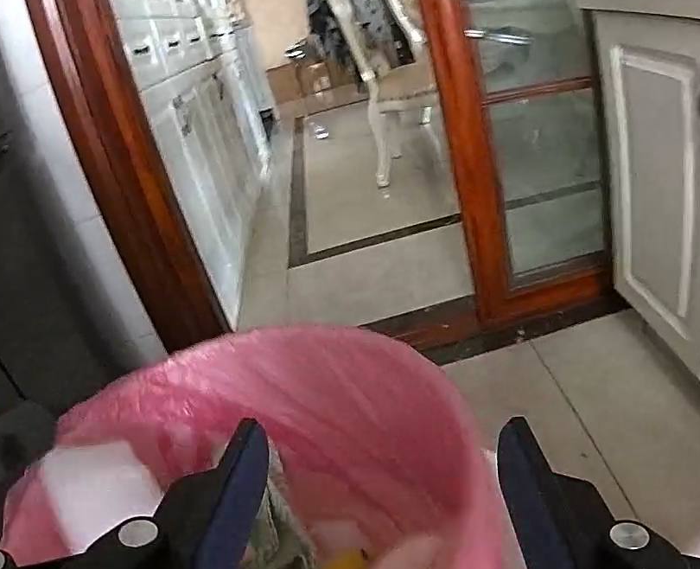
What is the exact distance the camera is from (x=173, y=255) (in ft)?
3.790

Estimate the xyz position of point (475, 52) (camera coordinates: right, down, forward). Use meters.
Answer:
(0.259, -0.492, 1.030)

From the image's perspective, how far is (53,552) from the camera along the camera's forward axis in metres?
0.219

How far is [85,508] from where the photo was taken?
0.223m

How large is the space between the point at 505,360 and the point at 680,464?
504mm

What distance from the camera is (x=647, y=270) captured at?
98.8 cm

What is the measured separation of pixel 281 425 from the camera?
0.328 m

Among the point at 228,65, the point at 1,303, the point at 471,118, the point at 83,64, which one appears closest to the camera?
the point at 1,303

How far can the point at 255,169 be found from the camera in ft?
9.314

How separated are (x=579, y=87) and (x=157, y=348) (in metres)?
1.148

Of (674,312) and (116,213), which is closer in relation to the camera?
(674,312)

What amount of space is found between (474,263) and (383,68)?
1.468m

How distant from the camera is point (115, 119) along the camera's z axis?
99.2 centimetres

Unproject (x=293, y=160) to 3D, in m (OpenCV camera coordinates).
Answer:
(-0.366, -0.793, 3.344)

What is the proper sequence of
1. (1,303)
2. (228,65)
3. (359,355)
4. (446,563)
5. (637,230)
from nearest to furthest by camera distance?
(446,563) → (359,355) → (1,303) → (637,230) → (228,65)

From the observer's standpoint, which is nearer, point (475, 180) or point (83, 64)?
point (83, 64)

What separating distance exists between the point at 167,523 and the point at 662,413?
43.59 inches

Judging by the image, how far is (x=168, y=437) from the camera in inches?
12.29

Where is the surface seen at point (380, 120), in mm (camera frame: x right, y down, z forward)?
(132, -737, 2321)

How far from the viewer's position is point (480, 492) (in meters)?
0.174

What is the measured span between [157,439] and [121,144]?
0.878 metres

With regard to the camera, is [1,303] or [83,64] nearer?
[1,303]

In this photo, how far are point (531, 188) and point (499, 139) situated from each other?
15.6cm
